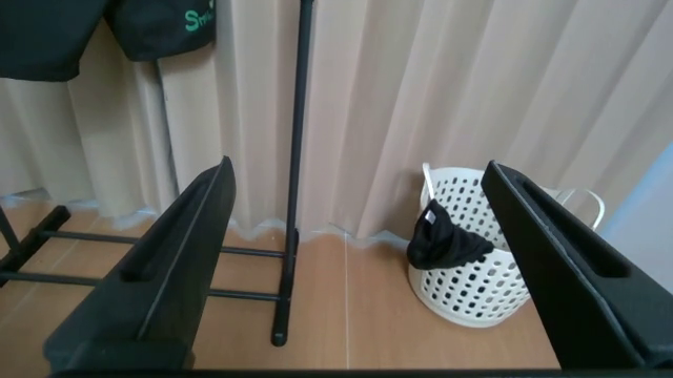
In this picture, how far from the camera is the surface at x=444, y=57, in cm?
It's roughly 85.7 cm from the lens.
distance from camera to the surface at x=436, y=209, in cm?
The depth is 80.7 cm.
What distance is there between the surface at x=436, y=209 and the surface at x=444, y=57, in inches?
~15.2 in
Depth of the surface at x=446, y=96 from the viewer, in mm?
The camera is 904 mm from the surface at x=446, y=96.
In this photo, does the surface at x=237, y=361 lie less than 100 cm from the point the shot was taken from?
Yes.
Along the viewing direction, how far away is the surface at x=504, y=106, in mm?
I'd say 919 mm.
